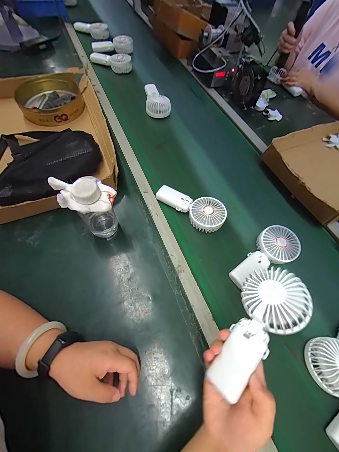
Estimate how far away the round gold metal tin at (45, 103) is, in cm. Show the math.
Edges: (15, 100), (84, 100)
Actual size ~ 22.2 cm
Apparent size = 84 - 15 = 69 px
Focal length ~ 180 px
Depth = focal length * actual size / apparent size = 180 * 22.2 / 69 = 57.9 cm
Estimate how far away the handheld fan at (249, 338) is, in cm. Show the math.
Edges: (298, 277), (207, 378)
Actual size ~ 18.6 cm
Apparent size = sqrt((298 - 207)**2 + (378 - 277)**2) = 136 px
Depth = focal length * actual size / apparent size = 180 * 18.6 / 136 = 24.6 cm
